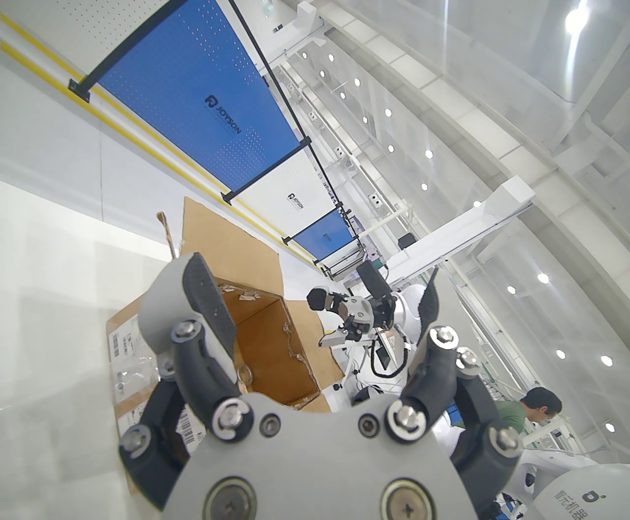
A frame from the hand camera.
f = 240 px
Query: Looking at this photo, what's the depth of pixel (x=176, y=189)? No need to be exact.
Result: ~1.9 meters.
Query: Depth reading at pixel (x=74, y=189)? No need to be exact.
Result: ~1.1 meters.
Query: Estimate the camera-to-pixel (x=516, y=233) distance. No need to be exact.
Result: ~5.0 meters.
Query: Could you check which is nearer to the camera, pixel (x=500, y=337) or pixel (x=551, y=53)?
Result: Pixel (x=551, y=53).
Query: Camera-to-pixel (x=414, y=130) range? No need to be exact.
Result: ~5.9 meters.
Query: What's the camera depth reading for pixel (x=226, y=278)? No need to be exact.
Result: ~0.4 meters.
